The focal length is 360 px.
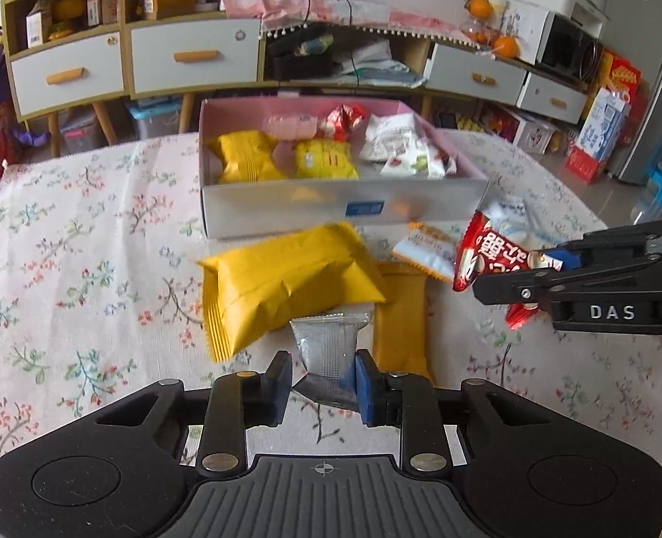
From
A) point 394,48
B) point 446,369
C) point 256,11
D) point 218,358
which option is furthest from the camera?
point 394,48

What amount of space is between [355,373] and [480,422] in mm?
67

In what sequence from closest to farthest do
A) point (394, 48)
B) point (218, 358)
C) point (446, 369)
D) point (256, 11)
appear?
point (218, 358)
point (446, 369)
point (256, 11)
point (394, 48)

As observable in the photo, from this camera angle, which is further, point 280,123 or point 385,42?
point 385,42

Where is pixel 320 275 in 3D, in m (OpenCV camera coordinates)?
(-0.006, 0.004, 0.200)

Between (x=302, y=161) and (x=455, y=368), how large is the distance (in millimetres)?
218

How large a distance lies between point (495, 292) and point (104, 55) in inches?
41.44

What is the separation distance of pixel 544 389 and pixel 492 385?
15.3cm

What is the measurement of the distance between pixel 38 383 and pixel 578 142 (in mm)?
1913

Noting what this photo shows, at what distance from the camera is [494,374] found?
20.6 centimetres

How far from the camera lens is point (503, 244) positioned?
188mm

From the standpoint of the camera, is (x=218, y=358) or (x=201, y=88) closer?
(x=218, y=358)

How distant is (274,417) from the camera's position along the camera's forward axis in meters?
0.100

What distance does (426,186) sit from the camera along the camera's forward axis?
28.0 centimetres

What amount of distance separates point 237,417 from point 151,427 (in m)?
0.021

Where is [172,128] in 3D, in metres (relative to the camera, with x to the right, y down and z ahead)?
(-0.497, -0.445, 0.975)

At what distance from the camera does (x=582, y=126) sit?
1.261m

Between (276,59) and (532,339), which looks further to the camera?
(276,59)

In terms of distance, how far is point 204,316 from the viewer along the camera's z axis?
19.0cm

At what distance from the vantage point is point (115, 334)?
0.632ft

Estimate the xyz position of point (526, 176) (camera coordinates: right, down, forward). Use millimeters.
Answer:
(281, -134, 443)

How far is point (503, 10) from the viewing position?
1079 mm

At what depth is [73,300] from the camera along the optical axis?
0.203m
